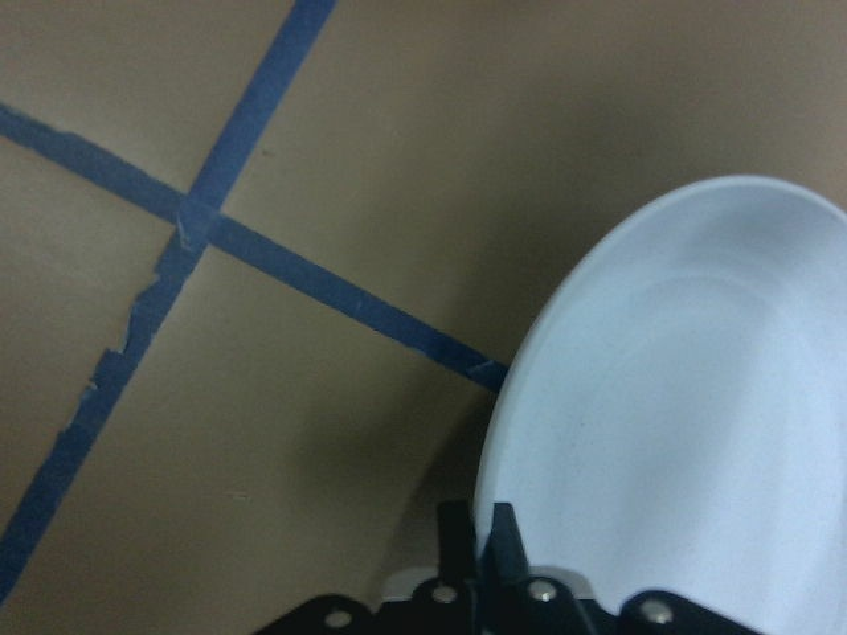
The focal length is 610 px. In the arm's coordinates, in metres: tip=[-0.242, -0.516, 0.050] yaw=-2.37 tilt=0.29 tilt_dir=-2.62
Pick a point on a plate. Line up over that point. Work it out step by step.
Plate: pixel (666, 453)
Spot straight below the gripper: (423, 465)
Gap right in the image ≈ 0.088 m
Gap up in the image ≈ -0.002 m
Image right, in the arm's axes = (cos(yaw), sin(yaw)) = (cos(-2.37), sin(-2.37)) = (-0.717, -0.697)
Image up, in the arm's axes = (-sin(yaw), cos(yaw)) = (0.697, -0.717)
Move = gap right × image right + gap up × image up = 0.088 × (-0.717, -0.697) + (-0.002) × (0.697, -0.717) = (-0.064, -0.060) m
Goal = tip + move = (-0.242, -0.516) + (-0.064, -0.060) = (-0.306, -0.576) m
Length of the move = √((-0.064)² + (-0.060)²) = 0.088 m
Lined up before moving (within 0.02 m)? 0.088 ≥ 0.02, so no
